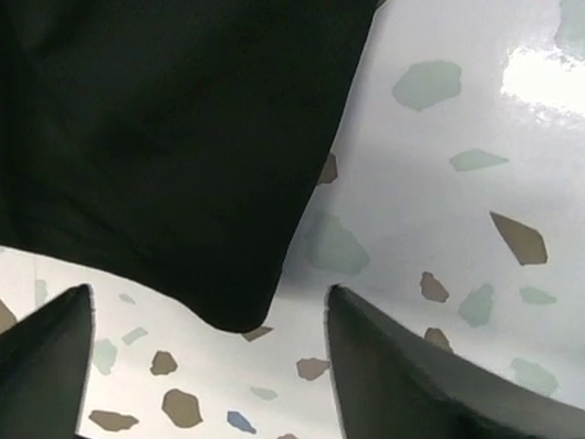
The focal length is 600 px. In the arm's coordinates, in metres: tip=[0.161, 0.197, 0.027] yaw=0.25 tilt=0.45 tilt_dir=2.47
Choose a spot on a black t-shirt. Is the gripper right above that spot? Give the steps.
Black t-shirt: at (98, 48)
Spot straight below the gripper: (222, 272)
Offset right in the picture ≈ -0.031 m
Offset up in the picture ≈ 0.056 m
Picture right, in the arm's axes = (cos(yaw), sin(yaw)) = (cos(0.25), sin(0.25)) = (0.969, 0.247)
Picture up, in the arm's axes = (-sin(yaw), cos(yaw)) = (-0.247, 0.969)
Move = offset right × picture right + offset up × picture up = -0.031 × (0.969, 0.247) + 0.056 × (-0.247, 0.969) = (-0.044, 0.047) m
Goal = tip + move = (0.161, 0.197) + (-0.044, 0.047) = (0.117, 0.244) m
Length of the move = √((-0.044)² + 0.047²) = 0.064 m
Lined up (within 0.02 m)? 0.064 ≥ 0.02, so no
